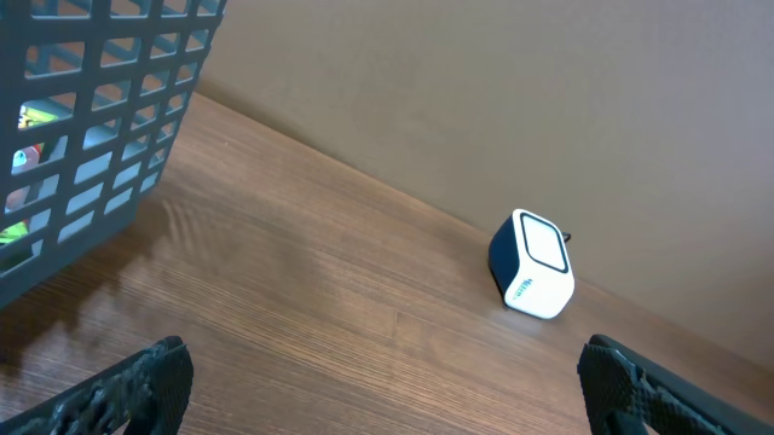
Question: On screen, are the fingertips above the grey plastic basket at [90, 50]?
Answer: no

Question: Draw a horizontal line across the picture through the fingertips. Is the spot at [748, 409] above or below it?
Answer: below

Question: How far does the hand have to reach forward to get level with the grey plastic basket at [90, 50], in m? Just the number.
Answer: 0.102

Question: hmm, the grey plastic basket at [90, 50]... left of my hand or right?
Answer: left

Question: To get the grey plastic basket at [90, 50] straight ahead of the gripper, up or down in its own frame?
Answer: up

